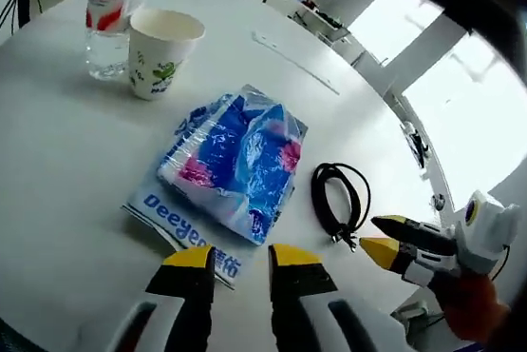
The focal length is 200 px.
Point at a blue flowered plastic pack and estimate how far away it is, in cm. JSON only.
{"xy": [233, 157], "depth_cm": 17.6}
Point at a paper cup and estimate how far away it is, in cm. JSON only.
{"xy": [157, 31], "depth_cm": 16.1}
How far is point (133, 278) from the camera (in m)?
0.111
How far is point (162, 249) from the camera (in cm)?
13.3
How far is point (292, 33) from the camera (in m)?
0.633
